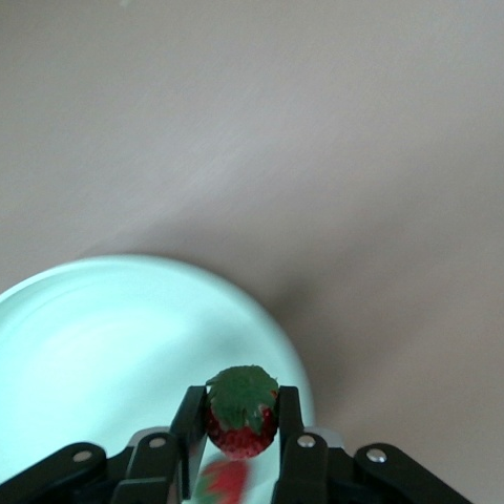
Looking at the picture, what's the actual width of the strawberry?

2.5 cm

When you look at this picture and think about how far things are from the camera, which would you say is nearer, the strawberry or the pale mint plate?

the strawberry

